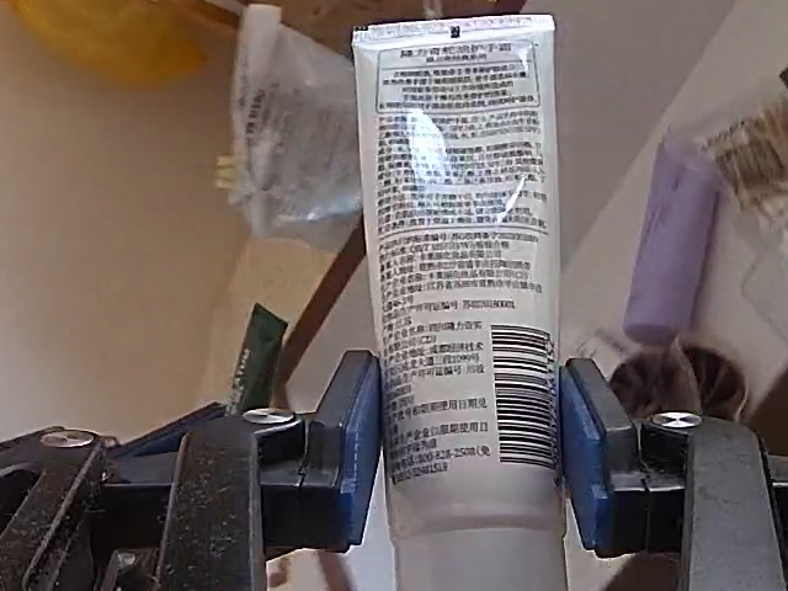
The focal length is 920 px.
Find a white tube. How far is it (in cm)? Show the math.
Position in the image: (456, 99)
Edges: (376, 328), (557, 323)
Span in the image = √((557 - 376)² + (328 - 323)²) = 181 px
True span ≈ 2.6 cm
Depth = focal length × true span / span in the image = 920 × 2.6 / 181 = 13.2 cm
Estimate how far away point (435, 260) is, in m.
0.132
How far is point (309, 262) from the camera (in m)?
1.462
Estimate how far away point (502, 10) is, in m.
0.418
